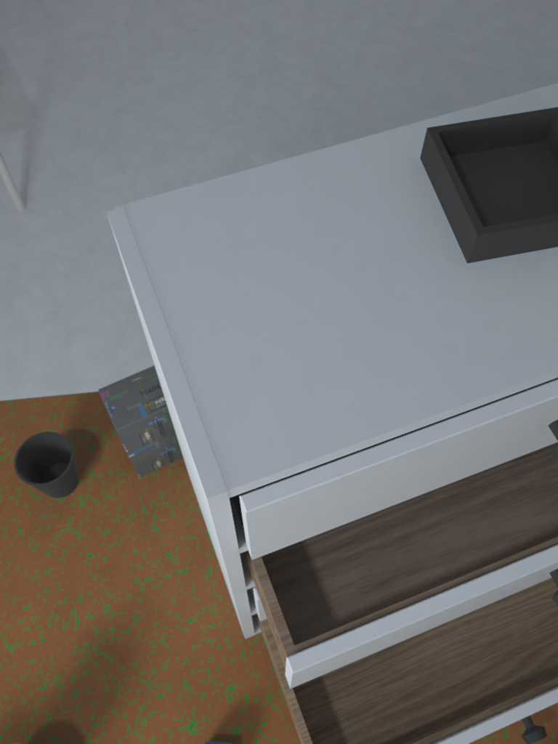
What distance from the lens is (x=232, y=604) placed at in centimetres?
90.5

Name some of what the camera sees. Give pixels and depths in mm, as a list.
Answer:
- box (142, 421): 862 mm

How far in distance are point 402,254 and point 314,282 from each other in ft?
0.229

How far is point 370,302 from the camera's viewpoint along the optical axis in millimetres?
487

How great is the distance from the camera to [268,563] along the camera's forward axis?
0.655 metres

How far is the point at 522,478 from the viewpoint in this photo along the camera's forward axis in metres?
0.696

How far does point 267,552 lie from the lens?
1.727 feet

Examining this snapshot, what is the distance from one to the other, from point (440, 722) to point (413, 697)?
0.133 feet

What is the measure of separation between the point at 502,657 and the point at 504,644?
1.6 cm

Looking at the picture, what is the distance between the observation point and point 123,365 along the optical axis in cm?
202.8

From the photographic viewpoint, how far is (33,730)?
0.833 metres

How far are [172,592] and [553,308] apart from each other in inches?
25.03

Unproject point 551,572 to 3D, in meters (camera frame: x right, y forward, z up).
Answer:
(0.233, 0.594, -0.172)

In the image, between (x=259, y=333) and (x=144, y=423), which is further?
(x=144, y=423)

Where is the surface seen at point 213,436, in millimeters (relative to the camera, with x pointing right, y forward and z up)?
(-41, 437, -40)

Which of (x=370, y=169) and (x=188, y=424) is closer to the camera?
(x=188, y=424)

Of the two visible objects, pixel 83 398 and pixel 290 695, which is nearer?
pixel 290 695

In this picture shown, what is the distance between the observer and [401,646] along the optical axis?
34.03 inches
